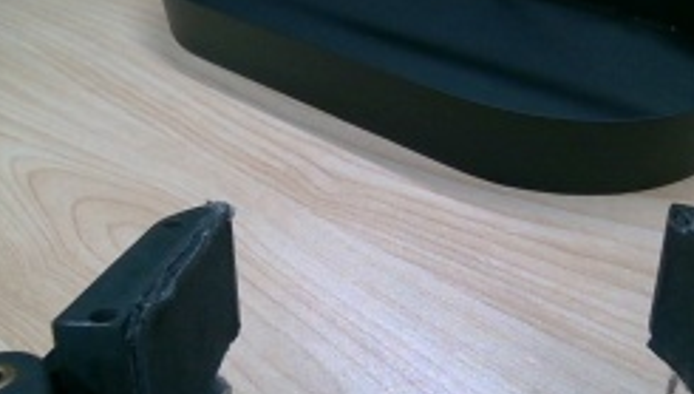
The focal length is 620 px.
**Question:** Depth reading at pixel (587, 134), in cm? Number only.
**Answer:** 18.9

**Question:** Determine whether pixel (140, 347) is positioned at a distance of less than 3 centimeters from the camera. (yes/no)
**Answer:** No

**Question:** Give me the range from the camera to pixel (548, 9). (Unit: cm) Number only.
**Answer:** 31.1

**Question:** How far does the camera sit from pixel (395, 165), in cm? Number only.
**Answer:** 22.6

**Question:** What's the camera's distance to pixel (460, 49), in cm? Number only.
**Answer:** 28.8

